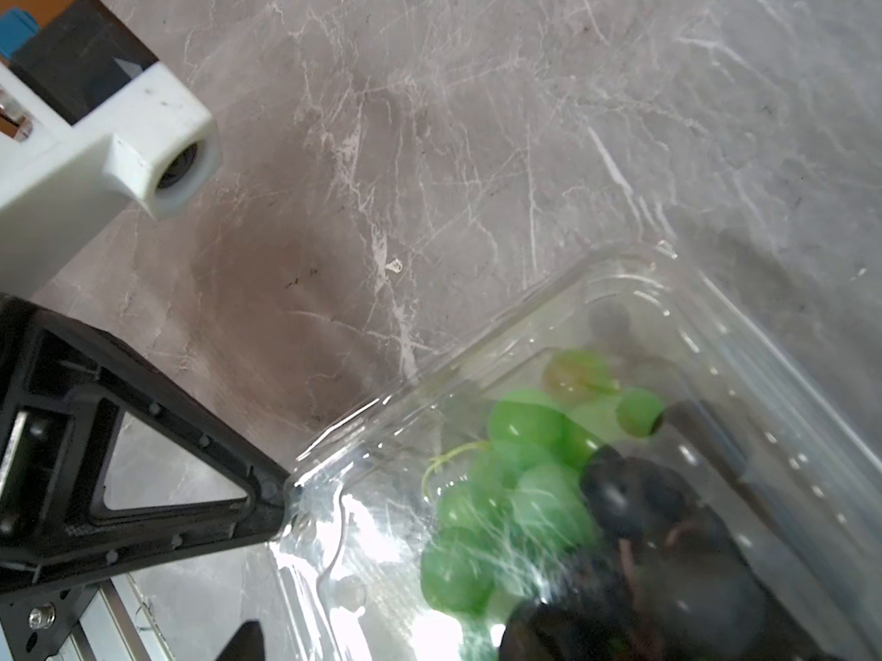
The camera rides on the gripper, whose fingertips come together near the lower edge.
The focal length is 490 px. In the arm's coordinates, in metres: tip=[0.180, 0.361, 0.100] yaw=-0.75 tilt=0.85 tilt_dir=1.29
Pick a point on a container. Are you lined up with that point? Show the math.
Container: pixel (812, 574)
Going straight down, the gripper lands at: (454, 614)
Error right in the picture ≈ 0.087 m
Error up in the picture ≈ 0.010 m
Picture right, in the arm's axes = (cos(yaw), sin(yaw)) = (cos(-0.75), sin(-0.75)) = (0.732, -0.682)
Picture up, in the arm's axes = (-sin(yaw), cos(yaw)) = (0.682, 0.732)
Move = error right × picture right + error up × picture up = 0.087 × (0.732, -0.682) + 0.010 × (0.682, 0.732) = (0.071, -0.052) m
New position = tip + move = (0.180, 0.361) + (0.071, -0.052) = (0.251, 0.309) m
Distance to move = √(0.071² + (-0.052)²) = 0.088 m
Lined up (within 0.02 m)? 0.088 ≥ 0.02, so no
